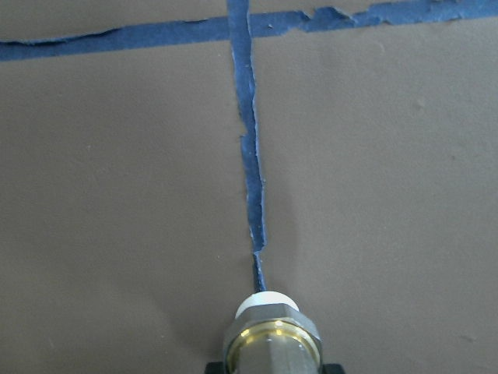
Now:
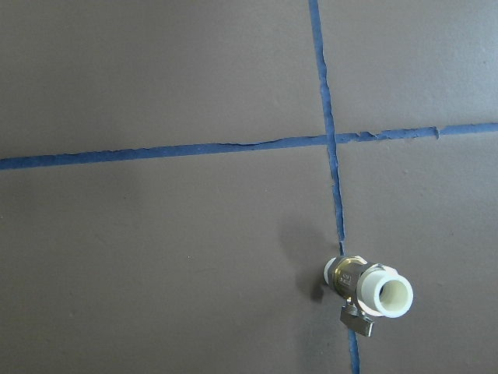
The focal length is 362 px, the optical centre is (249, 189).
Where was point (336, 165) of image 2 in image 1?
[250, 89]
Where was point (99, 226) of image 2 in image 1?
out of view
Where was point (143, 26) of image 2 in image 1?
out of view
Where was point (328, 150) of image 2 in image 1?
[233, 54]
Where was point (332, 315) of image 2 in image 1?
out of view
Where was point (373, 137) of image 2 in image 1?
[346, 21]
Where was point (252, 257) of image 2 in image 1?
[67, 279]
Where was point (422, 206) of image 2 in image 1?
[450, 181]
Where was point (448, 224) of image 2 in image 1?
out of view
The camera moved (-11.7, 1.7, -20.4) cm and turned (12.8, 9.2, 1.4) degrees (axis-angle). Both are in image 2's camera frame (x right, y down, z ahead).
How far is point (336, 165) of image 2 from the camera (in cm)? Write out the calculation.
Match in image 1: (250, 89)
Lens distortion: small
With the camera's turn undone = (250, 89) rotated by (-12.8, -9.2, -1.4) degrees = (191, 172)
Parallax in x = 191 - 336 = -145 px
Pixels from centre = 191 - 249 = -58 px
Depth = (focal length · move right - pixels from centre · move ahead) / parallax = (362 · (-11.7) - (-58) · (-20.4)) / (-145) = (-4235.4 - 1183.2) / (-145) = -5418.6 / (-145) = 37.4 cm
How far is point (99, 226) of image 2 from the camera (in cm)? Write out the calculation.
Match in image 1: out of view, so can't triangulate
Depth by eye ≈ 32.5 cm
